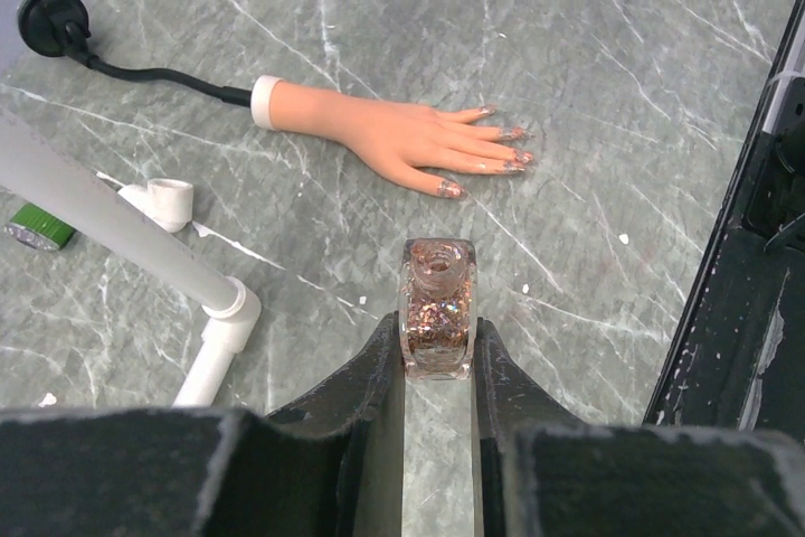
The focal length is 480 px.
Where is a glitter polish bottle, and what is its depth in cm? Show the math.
Position in the image: (438, 262)
Edges: (399, 308), (473, 308)
Span in the image = 473 - 399 = 74 px
Physical span: about 1.9 cm
Depth = focal length * physical span / span in the image = 480 * 1.9 / 74 = 12.3 cm
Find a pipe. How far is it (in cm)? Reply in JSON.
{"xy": [37, 172], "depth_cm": 19.4}
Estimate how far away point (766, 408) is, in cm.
39.5
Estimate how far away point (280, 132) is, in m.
0.475
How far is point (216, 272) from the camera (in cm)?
33.8
